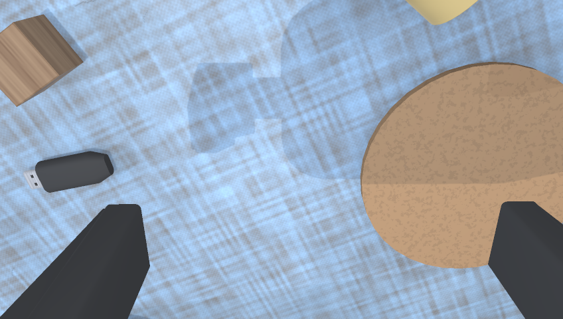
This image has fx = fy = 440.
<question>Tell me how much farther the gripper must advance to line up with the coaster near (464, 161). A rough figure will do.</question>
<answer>roughly 6 cm</answer>
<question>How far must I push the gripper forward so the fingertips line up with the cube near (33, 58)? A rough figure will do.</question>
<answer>roughly 5 cm</answer>
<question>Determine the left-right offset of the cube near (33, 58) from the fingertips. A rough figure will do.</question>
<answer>left 9 cm</answer>
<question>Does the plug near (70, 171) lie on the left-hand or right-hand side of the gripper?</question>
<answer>left</answer>
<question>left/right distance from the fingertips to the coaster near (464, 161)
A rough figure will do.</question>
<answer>right 6 cm</answer>
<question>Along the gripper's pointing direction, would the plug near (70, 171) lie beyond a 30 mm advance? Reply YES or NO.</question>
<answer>YES</answer>
